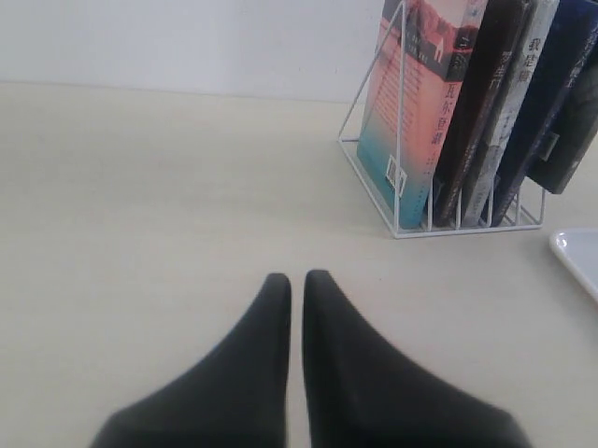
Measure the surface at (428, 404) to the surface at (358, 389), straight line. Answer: about 1.0 centimeters
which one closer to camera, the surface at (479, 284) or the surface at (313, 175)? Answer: the surface at (479, 284)
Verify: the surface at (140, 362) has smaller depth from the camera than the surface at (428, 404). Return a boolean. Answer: false
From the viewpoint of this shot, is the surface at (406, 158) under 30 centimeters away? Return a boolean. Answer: false
